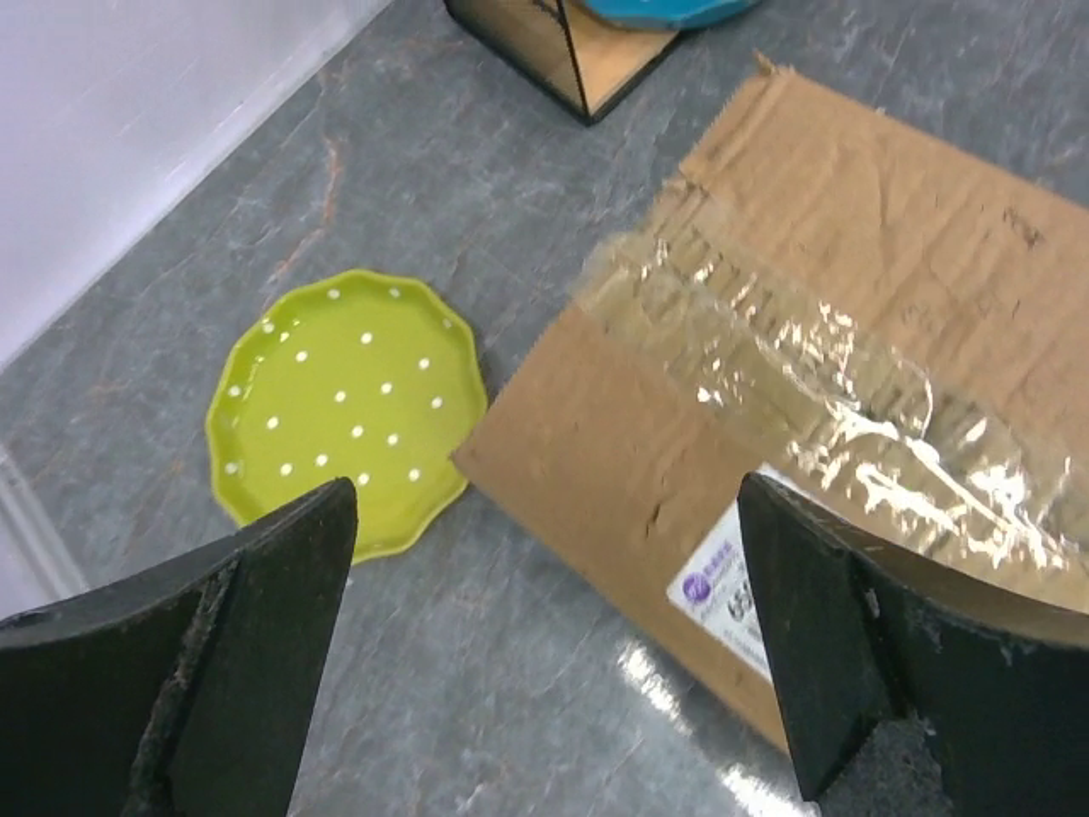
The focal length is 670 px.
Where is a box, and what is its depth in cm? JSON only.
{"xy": [841, 305], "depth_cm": 21.3}
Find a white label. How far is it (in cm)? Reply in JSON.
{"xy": [712, 594], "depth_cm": 19.9}
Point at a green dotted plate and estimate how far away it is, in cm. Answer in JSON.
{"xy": [353, 382], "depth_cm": 44.6}
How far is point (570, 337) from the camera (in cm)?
22.0
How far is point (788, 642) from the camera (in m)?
0.119
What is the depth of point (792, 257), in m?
0.219
